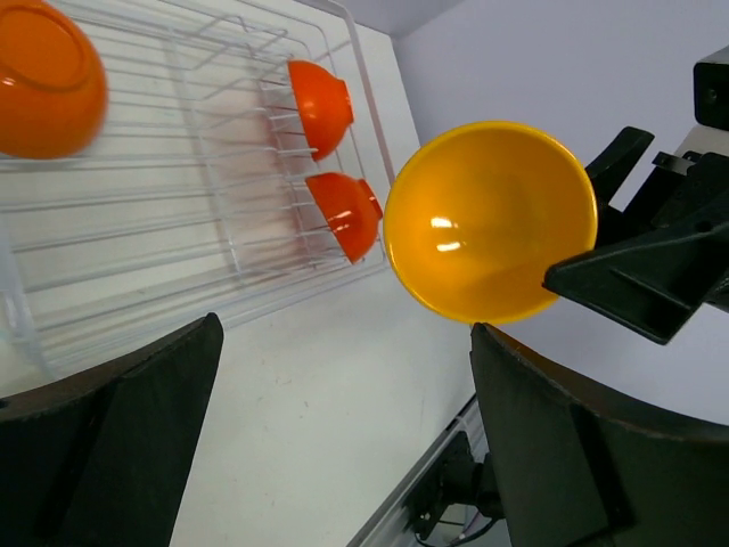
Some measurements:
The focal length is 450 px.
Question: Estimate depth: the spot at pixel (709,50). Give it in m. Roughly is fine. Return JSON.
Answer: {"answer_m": 0.62}

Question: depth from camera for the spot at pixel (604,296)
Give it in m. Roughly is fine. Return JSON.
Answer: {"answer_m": 0.23}

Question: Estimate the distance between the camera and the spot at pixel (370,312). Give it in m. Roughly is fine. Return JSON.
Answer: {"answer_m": 0.64}

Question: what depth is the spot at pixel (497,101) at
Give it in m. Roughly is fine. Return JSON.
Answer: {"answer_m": 0.79}

